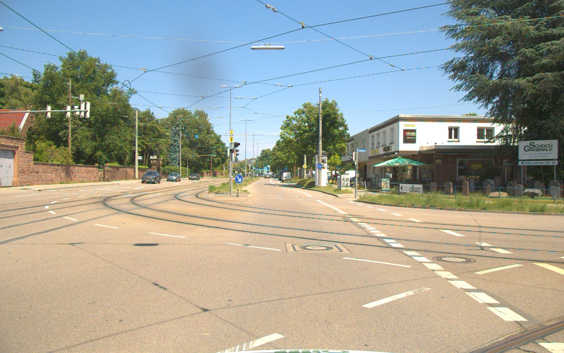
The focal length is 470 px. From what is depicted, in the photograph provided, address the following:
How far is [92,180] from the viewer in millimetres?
55939

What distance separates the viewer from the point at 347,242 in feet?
34.8

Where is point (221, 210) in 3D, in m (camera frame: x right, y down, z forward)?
(-2.67, 1.44, 19.36)

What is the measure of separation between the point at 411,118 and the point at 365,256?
38983 mm

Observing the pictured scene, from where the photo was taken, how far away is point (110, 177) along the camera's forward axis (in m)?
63.0

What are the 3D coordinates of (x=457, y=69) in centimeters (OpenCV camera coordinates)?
(1307, -760, 3633)

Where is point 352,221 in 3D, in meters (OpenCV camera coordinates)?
(2.16, 1.49, 15.45)

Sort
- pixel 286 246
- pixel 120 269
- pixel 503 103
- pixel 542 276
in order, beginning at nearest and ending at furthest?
pixel 120 269 → pixel 542 276 → pixel 286 246 → pixel 503 103

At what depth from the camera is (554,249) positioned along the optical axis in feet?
33.7

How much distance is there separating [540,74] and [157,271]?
27495 millimetres

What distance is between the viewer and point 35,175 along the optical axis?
42260 mm

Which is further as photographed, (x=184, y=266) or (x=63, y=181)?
(x=63, y=181)

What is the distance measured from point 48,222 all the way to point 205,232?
17.2 feet

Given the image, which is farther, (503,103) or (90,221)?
(503,103)

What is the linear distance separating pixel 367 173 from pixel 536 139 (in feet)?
121

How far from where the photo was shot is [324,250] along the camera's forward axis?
30.5 feet

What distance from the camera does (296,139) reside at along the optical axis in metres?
61.5

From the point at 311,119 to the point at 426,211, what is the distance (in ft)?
133

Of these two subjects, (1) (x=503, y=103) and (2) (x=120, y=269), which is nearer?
(2) (x=120, y=269)

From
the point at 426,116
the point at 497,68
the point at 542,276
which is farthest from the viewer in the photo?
the point at 426,116

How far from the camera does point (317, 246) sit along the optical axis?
986cm

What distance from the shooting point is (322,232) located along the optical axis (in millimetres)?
12511

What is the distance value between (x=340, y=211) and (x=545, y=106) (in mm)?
18274
